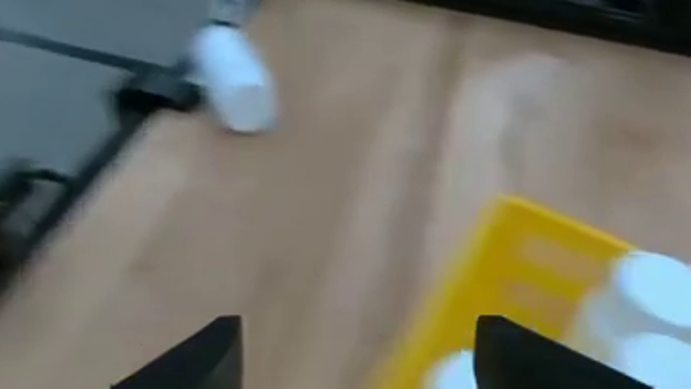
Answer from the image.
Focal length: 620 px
[request] What's the camera depth reading for the surface at <283, 133>?
[reply] around 40.0 cm
[request] Along the viewing direction, how far away is the surface at <357, 200>?
[reply] around 35.9 cm
[request] Find the real distance, not the image one, between the surface at <171, 221> and the surface at <393, 240>.
[reply] around 12.1 cm
[request] Depth to the surface at <488, 232>, please.
[reply] around 26.9 cm
[request] depth from camera for the surface at <393, 240>
[reply] around 33.8 cm
[request] What's the spatial distance between the surface at <175, 264> and the surface at <357, 200>?
[reply] around 11.2 cm
[request] how far away is the surface at <171, 221> from the camera in this shot
[reply] around 32.7 cm
[request] what is distance of the surface at <80, 99> to the camera
[reply] around 183.8 cm
